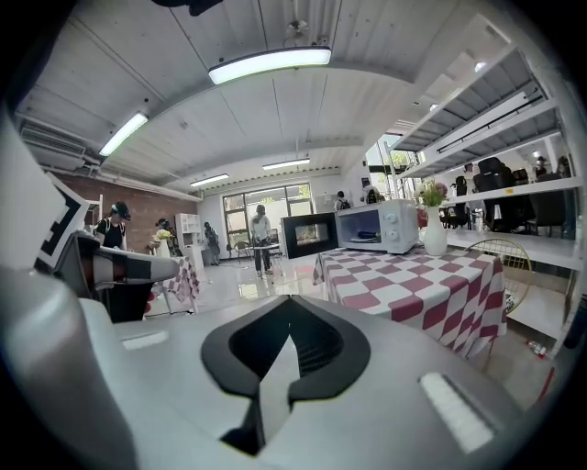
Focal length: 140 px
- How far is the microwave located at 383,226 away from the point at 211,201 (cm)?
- 518.8 cm
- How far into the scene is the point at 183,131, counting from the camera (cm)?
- 178.3 cm
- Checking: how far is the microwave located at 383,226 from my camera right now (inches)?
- 23.5 in
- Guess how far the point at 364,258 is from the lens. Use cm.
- 60.9 cm
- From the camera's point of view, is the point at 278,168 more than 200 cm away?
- yes
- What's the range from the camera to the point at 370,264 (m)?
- 0.511 m
